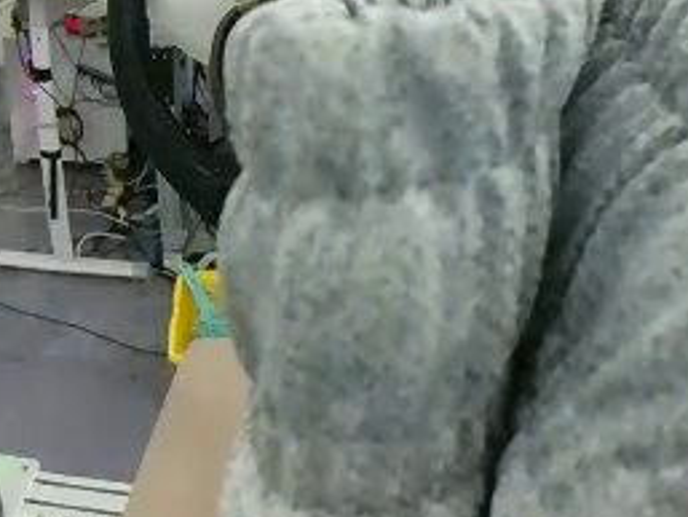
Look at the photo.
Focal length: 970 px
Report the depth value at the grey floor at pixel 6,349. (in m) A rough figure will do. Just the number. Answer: 2.3
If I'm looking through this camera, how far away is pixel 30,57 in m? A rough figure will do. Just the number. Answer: 2.5
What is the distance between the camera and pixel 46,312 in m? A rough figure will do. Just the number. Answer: 2.5
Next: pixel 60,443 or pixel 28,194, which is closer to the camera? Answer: pixel 60,443
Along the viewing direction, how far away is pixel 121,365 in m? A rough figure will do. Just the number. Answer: 2.3
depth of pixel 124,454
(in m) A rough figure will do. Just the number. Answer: 2.0
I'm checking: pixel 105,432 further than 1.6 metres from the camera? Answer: Yes.
